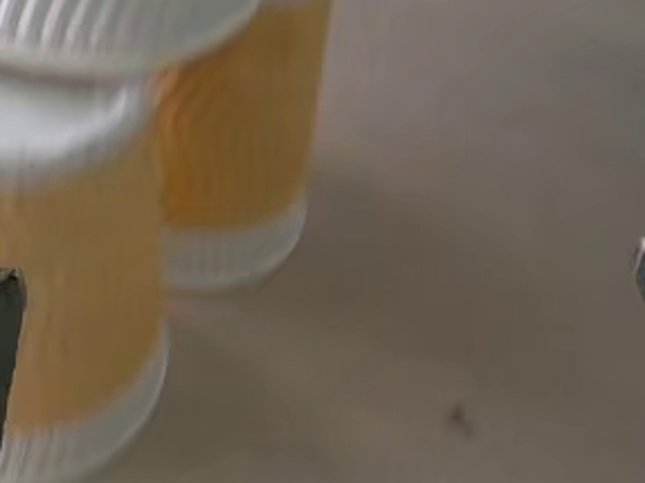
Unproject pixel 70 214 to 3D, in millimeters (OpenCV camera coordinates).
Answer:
(-45, -5, 155)

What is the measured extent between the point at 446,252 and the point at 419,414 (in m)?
0.058

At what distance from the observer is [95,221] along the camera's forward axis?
0.526 ft

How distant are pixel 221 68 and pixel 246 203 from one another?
4.1cm

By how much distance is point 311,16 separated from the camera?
0.205m

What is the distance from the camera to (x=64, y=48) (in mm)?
152

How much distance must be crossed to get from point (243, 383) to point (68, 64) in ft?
0.301

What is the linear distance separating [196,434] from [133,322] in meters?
0.032

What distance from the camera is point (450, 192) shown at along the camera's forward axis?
11.01 inches

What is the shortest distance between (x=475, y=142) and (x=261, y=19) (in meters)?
0.124

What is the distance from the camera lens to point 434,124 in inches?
12.03

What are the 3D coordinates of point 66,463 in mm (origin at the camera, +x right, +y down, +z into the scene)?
(-54, 47, 184)

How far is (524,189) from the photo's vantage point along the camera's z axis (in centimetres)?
28.9

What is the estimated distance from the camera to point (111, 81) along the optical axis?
6.31 inches

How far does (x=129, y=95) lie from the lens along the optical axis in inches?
6.35

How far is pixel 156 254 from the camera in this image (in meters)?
0.188

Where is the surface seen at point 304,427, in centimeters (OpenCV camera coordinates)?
(-0.4, 4.4, 20.8)
